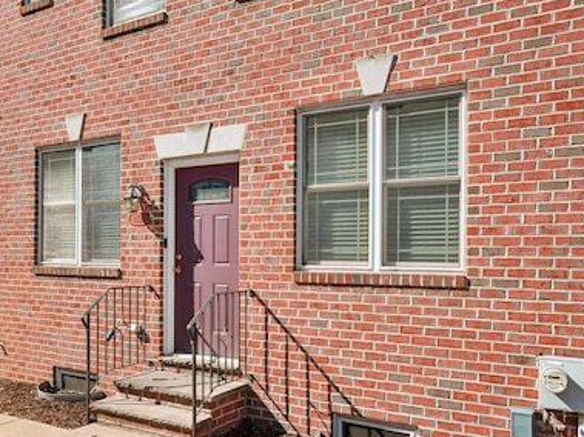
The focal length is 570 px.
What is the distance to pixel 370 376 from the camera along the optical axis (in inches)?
195

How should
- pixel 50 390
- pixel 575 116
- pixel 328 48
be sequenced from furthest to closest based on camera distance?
pixel 50 390
pixel 328 48
pixel 575 116

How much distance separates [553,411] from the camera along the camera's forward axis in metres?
4.32

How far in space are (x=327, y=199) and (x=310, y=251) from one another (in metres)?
0.52

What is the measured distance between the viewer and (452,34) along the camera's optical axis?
4.85 meters

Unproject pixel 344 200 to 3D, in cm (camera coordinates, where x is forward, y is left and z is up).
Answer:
(534, -47, 16)

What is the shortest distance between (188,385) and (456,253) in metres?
2.79

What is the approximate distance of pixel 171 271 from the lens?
6.21m

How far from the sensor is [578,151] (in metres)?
4.39

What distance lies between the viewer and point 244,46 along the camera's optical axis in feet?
18.9

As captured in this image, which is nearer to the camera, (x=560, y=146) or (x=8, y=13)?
(x=560, y=146)

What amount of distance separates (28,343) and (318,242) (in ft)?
14.0

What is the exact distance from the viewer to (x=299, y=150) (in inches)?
216

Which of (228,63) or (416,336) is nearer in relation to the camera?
(416,336)

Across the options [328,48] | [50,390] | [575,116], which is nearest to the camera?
[575,116]

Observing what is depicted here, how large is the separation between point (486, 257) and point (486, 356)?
77cm

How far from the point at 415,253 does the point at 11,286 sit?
538 cm

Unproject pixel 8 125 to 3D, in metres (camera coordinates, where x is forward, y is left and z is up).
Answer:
(7.50, 3.85, 1.27)

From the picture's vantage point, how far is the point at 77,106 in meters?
6.88

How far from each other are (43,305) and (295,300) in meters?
3.64

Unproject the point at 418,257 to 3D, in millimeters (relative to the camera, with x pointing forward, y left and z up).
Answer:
(5010, -1068, -343)

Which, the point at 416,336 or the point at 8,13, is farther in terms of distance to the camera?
the point at 8,13

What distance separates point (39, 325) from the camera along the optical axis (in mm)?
7029
